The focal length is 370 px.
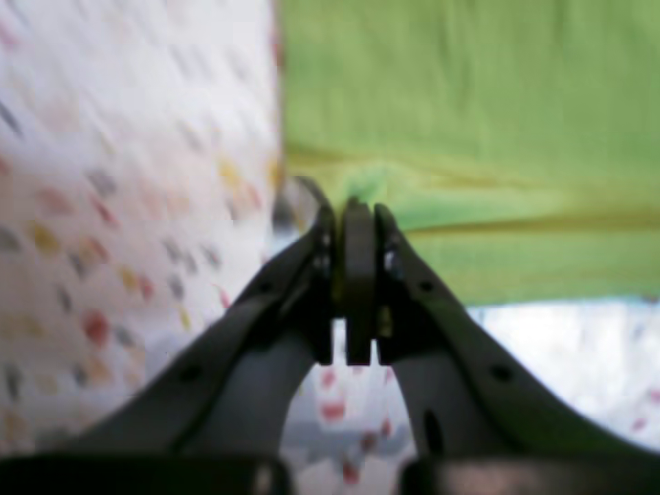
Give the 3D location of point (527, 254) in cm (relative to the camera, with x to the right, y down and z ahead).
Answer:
(10.5, 0.4, 19.2)

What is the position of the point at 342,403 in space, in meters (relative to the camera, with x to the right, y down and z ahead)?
(0.007, 0.087, 0.206)

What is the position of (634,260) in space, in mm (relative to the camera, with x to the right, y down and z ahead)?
(167, 7, 194)

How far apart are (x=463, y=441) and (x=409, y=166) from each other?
149mm

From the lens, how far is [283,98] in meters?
0.199

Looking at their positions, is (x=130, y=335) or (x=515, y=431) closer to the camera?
(x=515, y=431)

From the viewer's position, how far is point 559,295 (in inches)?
7.87

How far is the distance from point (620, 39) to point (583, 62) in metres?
0.028

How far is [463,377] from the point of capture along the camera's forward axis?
0.198 feet

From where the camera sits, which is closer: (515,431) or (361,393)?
(515,431)

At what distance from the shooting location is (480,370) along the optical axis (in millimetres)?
61

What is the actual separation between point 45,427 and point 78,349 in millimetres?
46

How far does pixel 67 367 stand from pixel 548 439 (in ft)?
0.764

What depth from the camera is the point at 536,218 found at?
0.191 metres

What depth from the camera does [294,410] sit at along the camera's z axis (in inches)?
8.10

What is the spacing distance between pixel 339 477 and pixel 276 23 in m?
0.247

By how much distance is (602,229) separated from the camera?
7.58 inches

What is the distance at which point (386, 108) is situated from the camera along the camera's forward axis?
0.630 ft

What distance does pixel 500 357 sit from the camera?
0.065 meters

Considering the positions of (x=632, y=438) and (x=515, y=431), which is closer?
(x=515, y=431)

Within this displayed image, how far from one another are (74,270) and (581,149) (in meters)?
0.275
